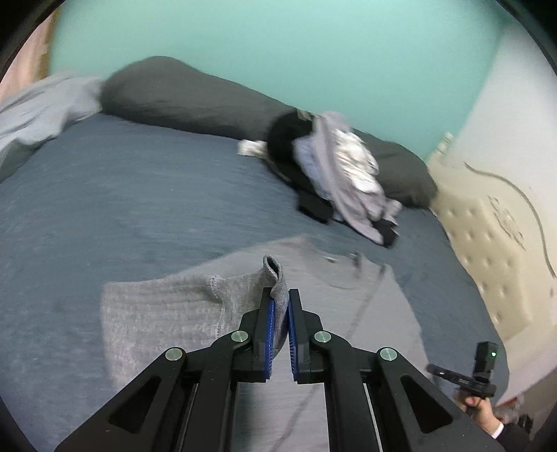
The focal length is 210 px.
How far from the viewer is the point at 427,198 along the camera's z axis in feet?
3.308

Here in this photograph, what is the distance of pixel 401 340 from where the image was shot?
15.39 inches

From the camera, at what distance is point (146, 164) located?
1.425 feet

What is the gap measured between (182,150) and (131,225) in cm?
32.3

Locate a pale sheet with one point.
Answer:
(38, 111)

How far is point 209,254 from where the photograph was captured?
360mm

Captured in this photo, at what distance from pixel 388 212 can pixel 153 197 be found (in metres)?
0.802

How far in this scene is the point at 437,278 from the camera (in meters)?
0.696

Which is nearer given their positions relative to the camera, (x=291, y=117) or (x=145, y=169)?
(x=145, y=169)

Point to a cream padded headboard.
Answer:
(494, 243)

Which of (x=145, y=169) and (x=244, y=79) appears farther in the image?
(x=244, y=79)

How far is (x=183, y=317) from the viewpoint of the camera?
0.835 feet

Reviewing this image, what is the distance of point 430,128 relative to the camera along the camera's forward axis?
41.87 inches

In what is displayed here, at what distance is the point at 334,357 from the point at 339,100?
1.172 metres

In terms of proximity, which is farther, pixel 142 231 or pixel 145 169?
pixel 145 169

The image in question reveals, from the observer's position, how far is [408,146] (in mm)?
1171

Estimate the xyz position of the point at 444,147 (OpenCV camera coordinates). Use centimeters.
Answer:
(106.4, -58.7, 100.7)

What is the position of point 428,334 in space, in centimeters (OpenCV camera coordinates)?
(41.6, 27.9, 45.9)

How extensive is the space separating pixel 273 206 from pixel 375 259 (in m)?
0.334
